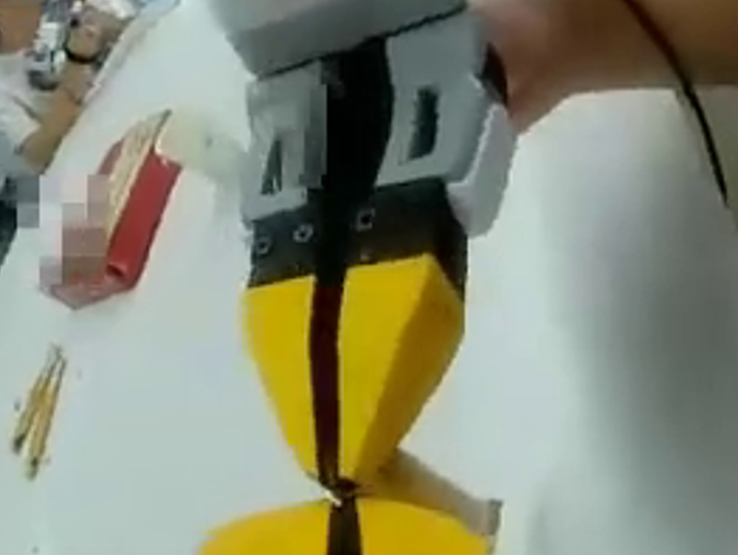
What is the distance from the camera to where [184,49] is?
987 mm

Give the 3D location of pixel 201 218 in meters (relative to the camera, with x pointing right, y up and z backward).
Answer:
(-0.172, 0.059, -0.594)

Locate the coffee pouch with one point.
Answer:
[440, 500]

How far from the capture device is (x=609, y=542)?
0.731 ft

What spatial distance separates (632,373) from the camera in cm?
25.5

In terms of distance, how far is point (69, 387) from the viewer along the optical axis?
1.972ft

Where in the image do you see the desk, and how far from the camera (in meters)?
(604,393), 0.260 meters

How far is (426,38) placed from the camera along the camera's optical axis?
0.561ft

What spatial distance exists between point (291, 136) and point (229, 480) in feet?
0.926

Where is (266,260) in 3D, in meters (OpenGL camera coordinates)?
(-0.028, 0.004, -0.158)

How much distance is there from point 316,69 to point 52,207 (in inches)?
40.71

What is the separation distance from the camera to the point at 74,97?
4.403ft

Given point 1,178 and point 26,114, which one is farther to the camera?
point 1,178

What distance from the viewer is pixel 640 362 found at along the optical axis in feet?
0.837

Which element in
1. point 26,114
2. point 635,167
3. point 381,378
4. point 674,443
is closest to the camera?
point 381,378

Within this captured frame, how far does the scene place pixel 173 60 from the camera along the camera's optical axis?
0.993 metres

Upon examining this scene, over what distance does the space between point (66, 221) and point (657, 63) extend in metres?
0.937

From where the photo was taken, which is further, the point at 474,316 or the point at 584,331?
the point at 474,316

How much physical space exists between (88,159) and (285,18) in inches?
39.43
